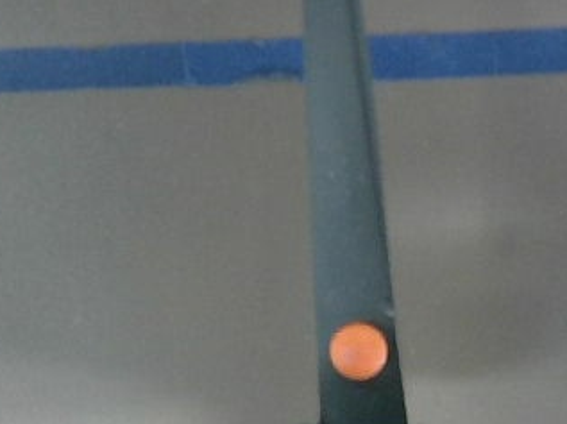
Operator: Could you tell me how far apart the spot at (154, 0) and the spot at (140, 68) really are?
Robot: 17 millimetres
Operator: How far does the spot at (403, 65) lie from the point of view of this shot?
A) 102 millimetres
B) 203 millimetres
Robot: B) 203 millimetres
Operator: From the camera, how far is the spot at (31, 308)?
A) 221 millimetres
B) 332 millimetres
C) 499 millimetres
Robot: A) 221 millimetres
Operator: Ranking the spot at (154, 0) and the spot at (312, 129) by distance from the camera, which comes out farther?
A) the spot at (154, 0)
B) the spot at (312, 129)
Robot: A) the spot at (154, 0)
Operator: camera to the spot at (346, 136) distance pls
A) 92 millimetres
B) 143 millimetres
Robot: B) 143 millimetres
